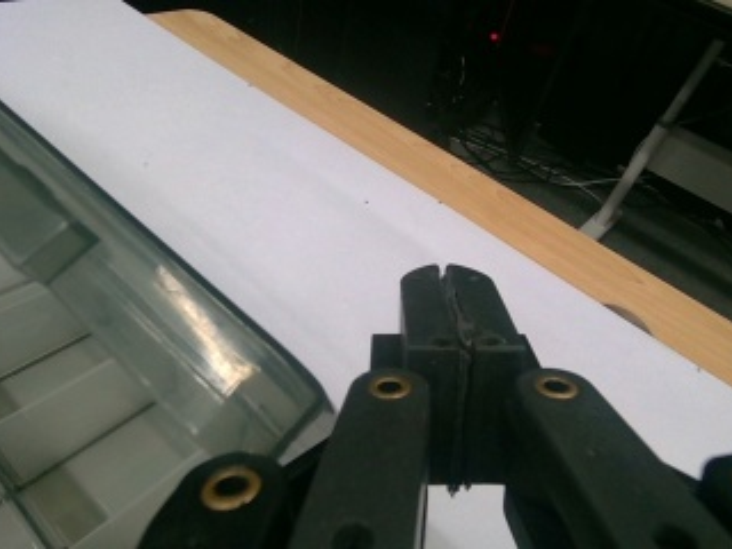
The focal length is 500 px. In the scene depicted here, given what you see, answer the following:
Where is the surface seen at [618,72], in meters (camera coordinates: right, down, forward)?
(0.863, -0.691, 1.635)

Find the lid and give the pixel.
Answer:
(122, 309)

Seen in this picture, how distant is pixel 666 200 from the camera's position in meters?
1.789

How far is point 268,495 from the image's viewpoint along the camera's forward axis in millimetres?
53

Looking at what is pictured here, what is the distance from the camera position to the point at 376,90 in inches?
61.07

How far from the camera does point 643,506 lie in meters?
0.046

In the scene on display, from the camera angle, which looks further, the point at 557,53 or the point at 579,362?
the point at 557,53

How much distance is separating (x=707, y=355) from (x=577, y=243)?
0.407 ft

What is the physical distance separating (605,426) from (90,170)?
336 mm

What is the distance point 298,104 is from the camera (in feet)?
1.520

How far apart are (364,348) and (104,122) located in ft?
0.815

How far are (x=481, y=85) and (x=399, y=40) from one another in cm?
58.7

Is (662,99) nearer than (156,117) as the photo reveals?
No

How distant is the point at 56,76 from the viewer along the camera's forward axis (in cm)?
38.0

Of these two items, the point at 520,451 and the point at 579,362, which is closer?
the point at 520,451

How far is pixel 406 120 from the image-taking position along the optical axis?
1569mm

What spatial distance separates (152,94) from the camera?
38.9 cm

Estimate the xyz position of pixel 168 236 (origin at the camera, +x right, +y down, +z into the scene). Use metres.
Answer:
(-0.111, -0.021, 0.289)
